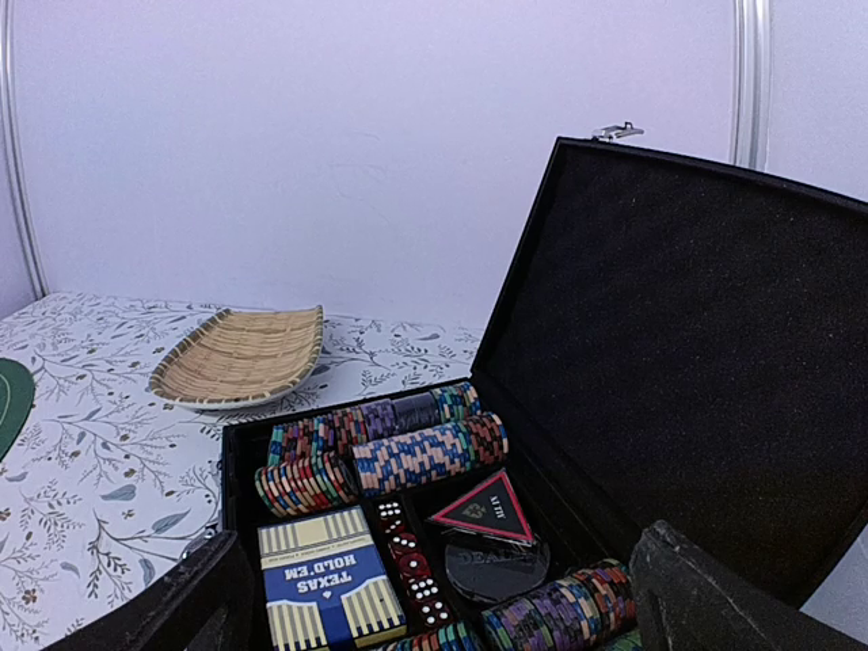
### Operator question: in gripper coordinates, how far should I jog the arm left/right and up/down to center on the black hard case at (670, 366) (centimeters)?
Move 12.0 cm to the right and 2.6 cm down.

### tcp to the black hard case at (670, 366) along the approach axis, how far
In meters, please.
About 0.124 m.

